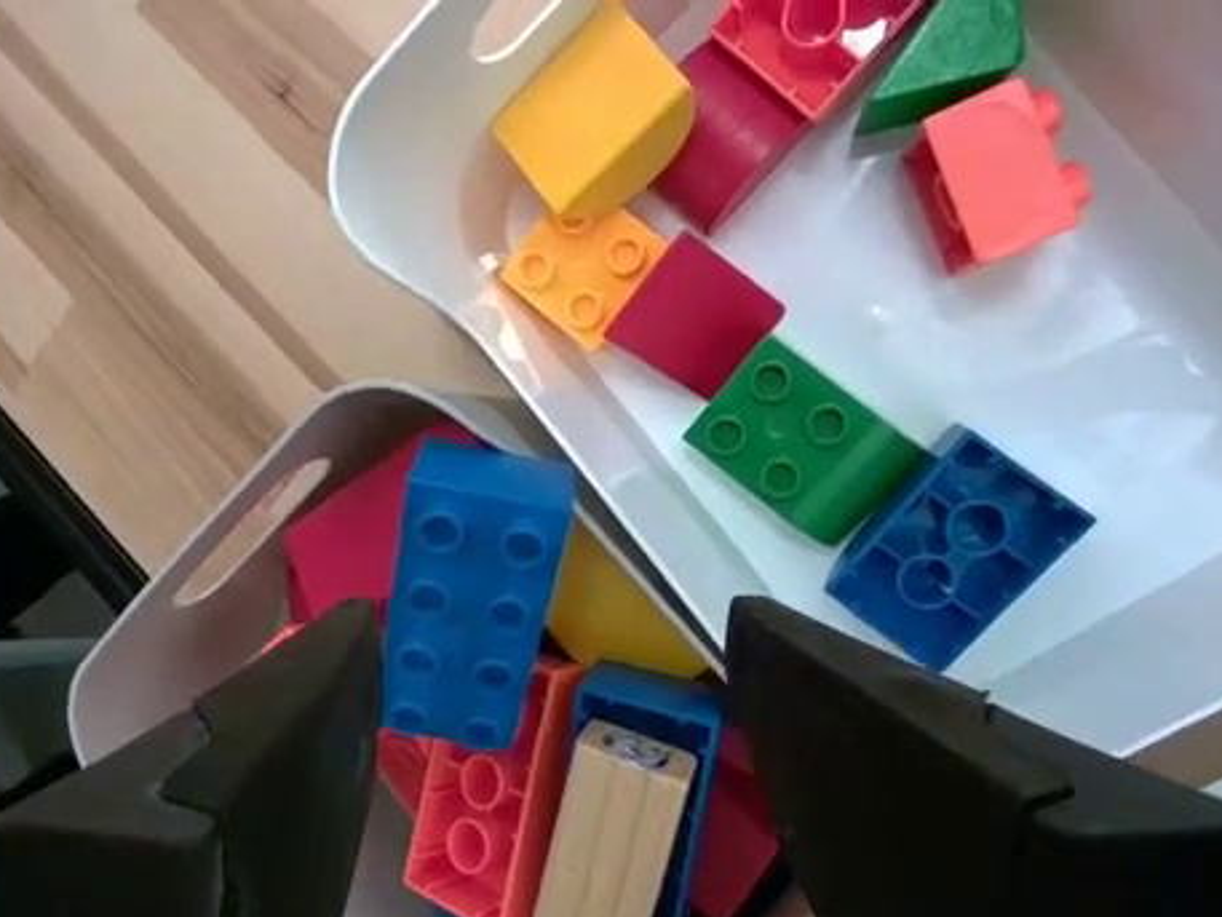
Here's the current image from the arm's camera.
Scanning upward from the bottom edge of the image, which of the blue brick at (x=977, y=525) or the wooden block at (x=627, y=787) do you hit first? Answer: the wooden block
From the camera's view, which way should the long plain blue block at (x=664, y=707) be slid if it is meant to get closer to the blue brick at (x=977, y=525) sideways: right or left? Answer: right
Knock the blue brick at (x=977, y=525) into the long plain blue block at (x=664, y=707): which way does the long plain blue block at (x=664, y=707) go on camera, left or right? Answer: left
